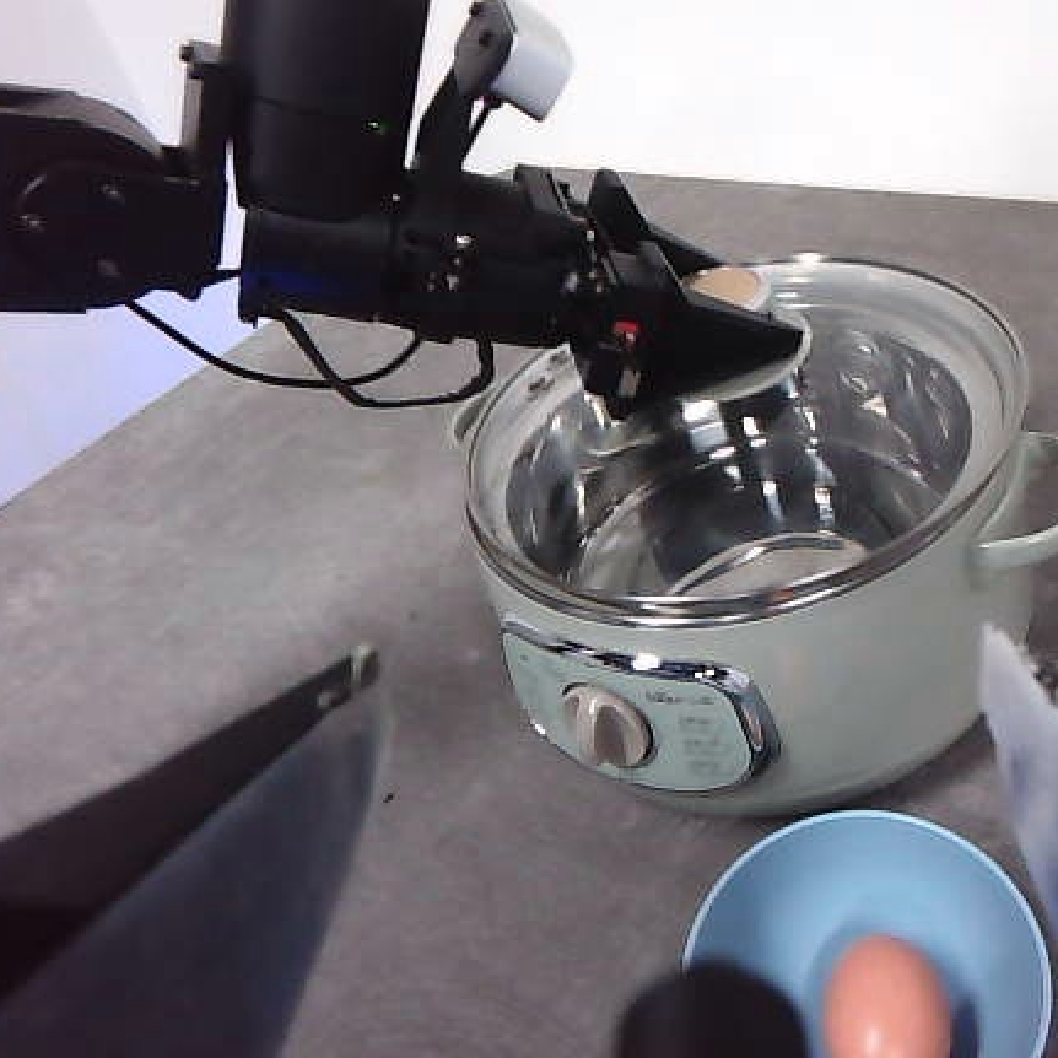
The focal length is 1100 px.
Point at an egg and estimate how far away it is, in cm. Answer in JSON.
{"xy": [884, 997], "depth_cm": 36.9}
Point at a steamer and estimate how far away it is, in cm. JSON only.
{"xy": [872, 666], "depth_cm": 41.0}
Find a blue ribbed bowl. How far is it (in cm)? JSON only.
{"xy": [970, 914], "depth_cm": 39.5}
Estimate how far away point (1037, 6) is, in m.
0.764
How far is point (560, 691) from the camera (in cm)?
43.6
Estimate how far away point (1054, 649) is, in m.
0.516
